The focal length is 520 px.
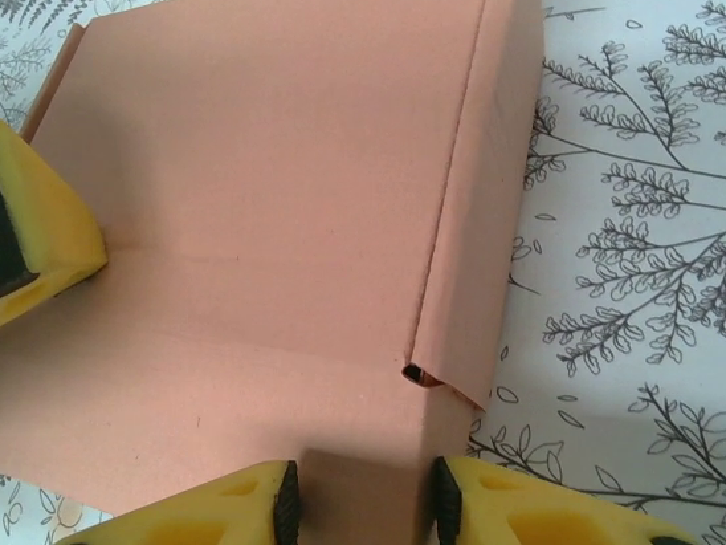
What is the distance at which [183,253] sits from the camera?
4.56 inches

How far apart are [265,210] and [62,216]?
4.4 cm

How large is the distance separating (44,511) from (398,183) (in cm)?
15.0

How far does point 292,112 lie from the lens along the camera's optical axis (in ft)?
0.383

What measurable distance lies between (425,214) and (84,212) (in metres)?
0.084

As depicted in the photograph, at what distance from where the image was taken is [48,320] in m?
0.130

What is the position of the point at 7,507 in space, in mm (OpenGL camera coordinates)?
(-115, -76, -163)

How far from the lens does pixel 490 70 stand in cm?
10.2

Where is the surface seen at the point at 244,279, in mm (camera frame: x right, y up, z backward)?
(-24, -1, -107)

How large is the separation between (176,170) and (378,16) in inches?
2.32

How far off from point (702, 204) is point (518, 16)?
58mm

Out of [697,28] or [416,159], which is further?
[697,28]

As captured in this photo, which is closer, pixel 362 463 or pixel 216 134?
pixel 362 463

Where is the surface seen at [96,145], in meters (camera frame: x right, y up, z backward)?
(-0.074, 0.035, -0.144)

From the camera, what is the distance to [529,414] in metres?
0.113

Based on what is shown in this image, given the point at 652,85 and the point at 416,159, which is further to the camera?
the point at 652,85

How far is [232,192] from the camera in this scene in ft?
0.379

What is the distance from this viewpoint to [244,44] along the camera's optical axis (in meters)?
0.132

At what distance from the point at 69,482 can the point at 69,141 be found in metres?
0.095

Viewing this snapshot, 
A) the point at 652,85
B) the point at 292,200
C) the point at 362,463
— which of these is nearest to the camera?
the point at 362,463

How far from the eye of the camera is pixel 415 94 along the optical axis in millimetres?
105

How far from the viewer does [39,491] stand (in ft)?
0.525

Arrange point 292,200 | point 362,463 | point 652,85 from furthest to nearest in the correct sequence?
point 652,85, point 292,200, point 362,463
